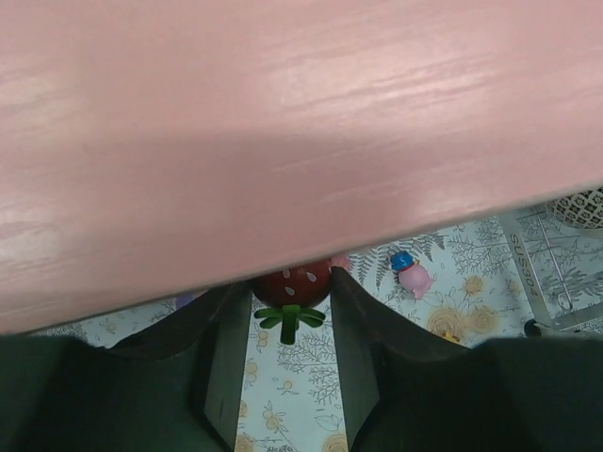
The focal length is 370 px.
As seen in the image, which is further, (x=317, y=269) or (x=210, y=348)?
(x=317, y=269)

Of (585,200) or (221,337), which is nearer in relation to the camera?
(221,337)

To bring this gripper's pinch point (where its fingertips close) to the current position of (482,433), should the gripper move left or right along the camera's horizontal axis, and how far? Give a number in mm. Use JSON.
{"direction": "right", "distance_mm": 20}

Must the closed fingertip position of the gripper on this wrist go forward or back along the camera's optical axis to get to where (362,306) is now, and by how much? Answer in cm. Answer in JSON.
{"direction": "back", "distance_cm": 5.1}

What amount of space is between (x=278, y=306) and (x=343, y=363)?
0.110 ft

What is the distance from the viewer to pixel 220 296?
0.109 m

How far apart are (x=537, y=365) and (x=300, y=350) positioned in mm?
380

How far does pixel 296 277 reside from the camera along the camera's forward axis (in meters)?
0.134

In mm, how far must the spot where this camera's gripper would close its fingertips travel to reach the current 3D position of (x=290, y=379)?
279

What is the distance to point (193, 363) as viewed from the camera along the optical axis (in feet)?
0.211

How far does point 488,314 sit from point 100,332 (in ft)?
1.378

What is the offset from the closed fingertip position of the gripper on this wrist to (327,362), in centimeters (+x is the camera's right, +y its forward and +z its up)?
(3.7, 24.3, -12.3)

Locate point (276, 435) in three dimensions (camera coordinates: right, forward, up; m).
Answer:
(-0.018, 0.385, -0.216)

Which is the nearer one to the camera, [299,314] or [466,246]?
[299,314]

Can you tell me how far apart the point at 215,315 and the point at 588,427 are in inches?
2.99

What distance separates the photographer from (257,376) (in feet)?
1.283

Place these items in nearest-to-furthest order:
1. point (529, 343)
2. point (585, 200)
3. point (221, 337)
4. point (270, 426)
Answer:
point (529, 343)
point (221, 337)
point (585, 200)
point (270, 426)

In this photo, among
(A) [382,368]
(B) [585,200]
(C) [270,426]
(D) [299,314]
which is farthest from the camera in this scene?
(C) [270,426]

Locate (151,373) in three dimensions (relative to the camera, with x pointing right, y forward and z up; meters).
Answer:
(-0.018, 0.046, -0.018)

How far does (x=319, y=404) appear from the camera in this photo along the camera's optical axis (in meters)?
0.388

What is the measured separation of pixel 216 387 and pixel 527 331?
1.372 ft

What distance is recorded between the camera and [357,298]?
0.345 feet

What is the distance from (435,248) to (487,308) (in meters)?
0.085

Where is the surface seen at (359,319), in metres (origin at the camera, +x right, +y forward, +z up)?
(0.016, 0.090, -0.022)

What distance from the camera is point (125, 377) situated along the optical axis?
0.149ft

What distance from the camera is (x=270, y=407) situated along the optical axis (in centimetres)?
38.8

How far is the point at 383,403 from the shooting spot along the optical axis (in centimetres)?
6.2
